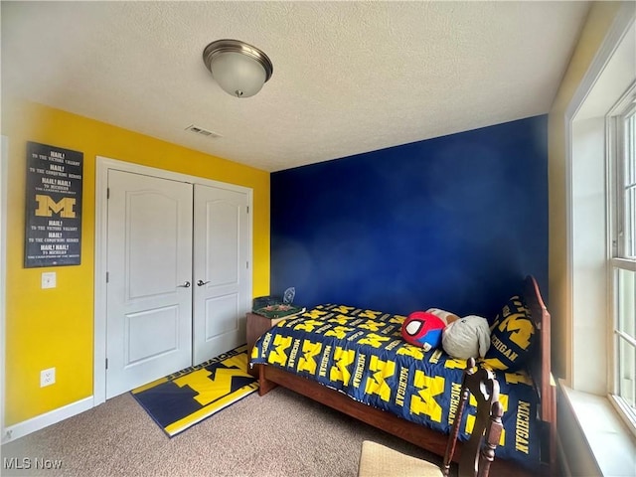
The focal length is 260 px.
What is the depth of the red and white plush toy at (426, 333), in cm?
189.6
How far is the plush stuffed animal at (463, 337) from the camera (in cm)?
169.6
